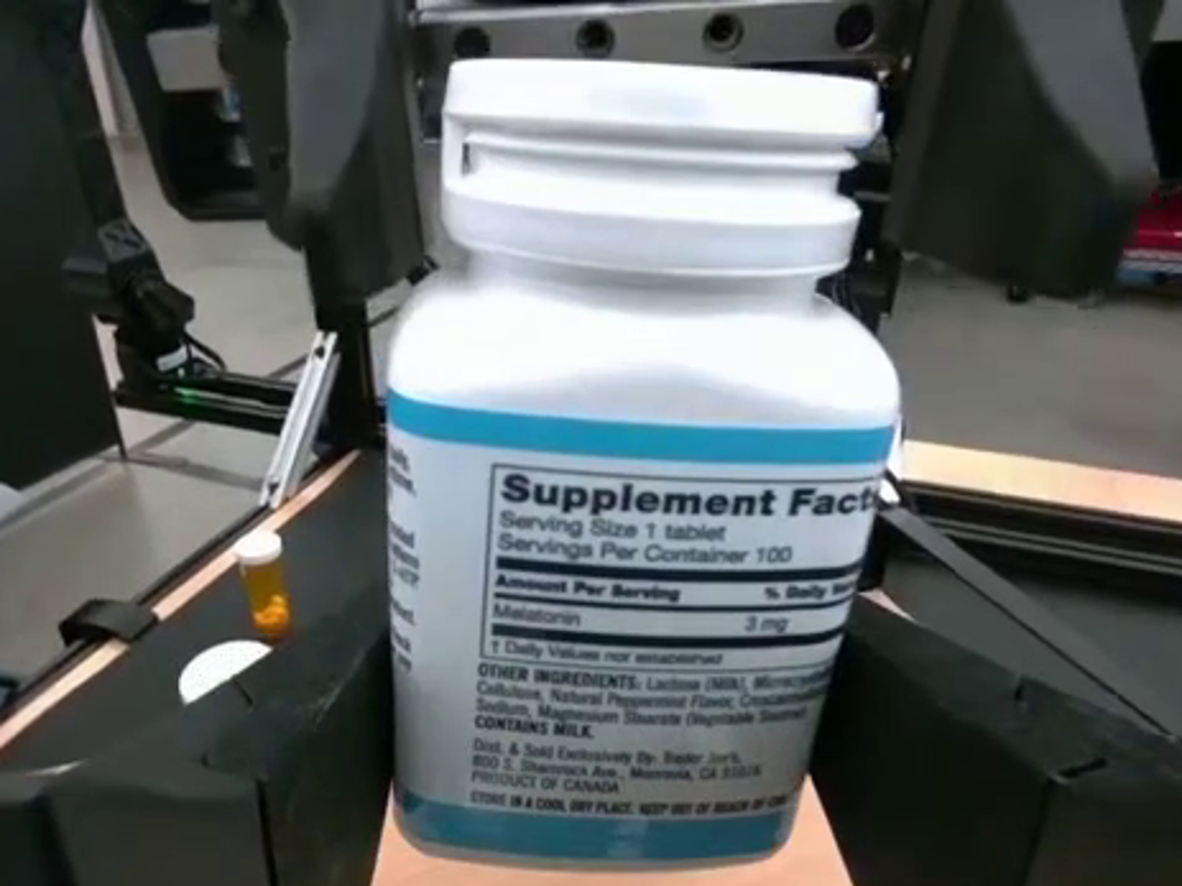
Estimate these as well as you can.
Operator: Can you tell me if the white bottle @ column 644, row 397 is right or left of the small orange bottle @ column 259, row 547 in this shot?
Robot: right
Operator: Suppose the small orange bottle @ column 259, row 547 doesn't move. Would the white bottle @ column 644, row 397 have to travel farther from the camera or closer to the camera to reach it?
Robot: farther
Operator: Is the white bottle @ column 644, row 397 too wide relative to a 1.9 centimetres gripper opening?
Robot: Yes.
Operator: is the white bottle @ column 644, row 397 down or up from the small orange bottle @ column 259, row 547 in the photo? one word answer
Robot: up
